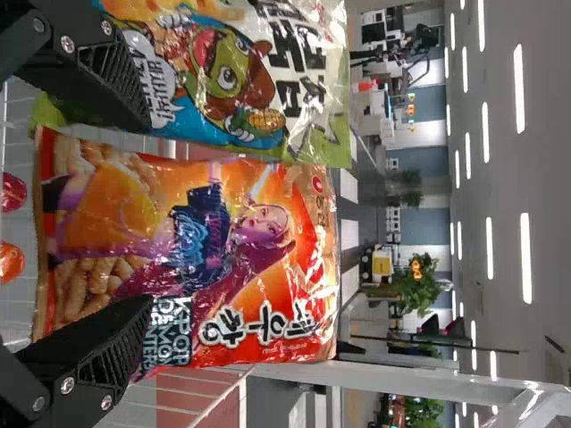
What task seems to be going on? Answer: A robot gripper seems to be handling bags of snacks.
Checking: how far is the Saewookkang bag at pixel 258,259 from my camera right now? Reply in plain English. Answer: About 252 millimetres.
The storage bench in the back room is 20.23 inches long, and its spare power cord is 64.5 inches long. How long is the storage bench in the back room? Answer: 20.23 inches
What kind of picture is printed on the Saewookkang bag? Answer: an animated woman with purple hair
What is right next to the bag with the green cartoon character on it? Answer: a red and orange snack bag
